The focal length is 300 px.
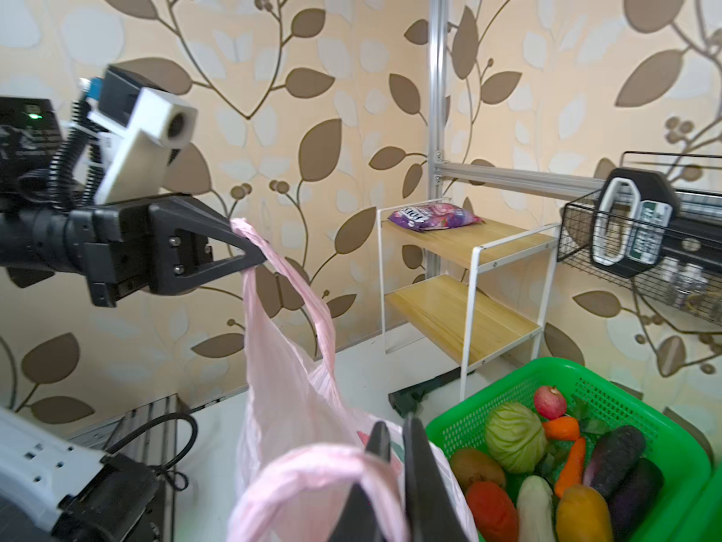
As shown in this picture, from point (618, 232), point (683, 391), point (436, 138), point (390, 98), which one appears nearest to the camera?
point (618, 232)

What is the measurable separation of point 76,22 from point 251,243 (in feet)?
1.778

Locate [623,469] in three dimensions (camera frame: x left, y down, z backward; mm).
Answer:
(-381, 271, -403)

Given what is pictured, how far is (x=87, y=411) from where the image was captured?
2.250 ft

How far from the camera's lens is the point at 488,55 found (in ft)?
2.117

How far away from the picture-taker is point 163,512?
520mm

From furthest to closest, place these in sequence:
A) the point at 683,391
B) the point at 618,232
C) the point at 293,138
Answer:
the point at 293,138, the point at 683,391, the point at 618,232

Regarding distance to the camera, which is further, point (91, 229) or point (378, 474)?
point (91, 229)

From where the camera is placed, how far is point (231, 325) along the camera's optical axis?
757 mm

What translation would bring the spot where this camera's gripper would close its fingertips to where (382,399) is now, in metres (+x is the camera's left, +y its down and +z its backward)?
(-0.041, 0.213, -0.572)

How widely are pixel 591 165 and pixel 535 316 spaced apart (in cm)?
32.7

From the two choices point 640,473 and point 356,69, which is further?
point 356,69

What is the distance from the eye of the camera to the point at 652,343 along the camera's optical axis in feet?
1.539

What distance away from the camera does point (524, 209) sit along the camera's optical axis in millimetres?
635

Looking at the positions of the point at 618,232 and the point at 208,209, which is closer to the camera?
the point at 208,209

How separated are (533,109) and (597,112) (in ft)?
0.421

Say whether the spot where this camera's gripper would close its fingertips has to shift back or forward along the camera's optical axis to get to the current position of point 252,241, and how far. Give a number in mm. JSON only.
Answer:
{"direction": "forward", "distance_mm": 152}

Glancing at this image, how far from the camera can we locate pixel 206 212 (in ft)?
0.846

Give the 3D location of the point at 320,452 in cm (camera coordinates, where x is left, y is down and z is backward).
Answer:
(1.0, 4.4, -8.2)

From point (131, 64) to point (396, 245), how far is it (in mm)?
653

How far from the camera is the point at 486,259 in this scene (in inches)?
16.94

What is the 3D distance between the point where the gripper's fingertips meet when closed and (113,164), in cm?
25.5

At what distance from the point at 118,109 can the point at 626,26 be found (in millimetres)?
652

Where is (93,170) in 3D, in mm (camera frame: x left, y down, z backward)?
(190, -68, -241)

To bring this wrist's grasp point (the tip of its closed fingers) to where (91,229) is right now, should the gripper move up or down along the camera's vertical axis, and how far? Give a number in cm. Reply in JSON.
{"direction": "up", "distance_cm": 7.4}

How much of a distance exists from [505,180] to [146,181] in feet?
2.069

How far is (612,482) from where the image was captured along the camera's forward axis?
399 mm
